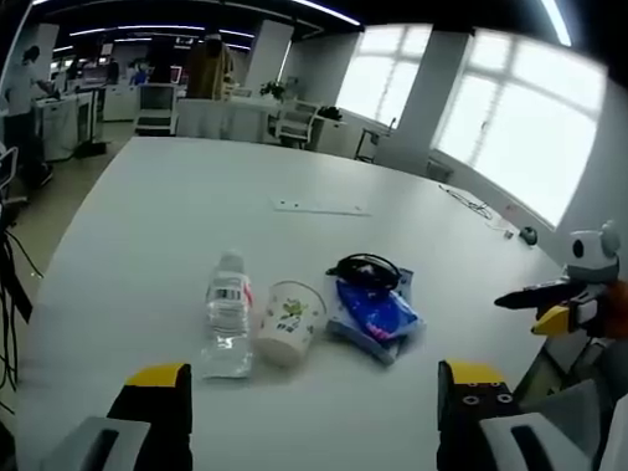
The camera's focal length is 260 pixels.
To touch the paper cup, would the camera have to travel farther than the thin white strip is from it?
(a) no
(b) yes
(a)

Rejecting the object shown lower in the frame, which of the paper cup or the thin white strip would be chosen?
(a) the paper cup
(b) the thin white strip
(b)

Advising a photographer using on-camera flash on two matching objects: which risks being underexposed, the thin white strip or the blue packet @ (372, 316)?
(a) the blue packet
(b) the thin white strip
(b)

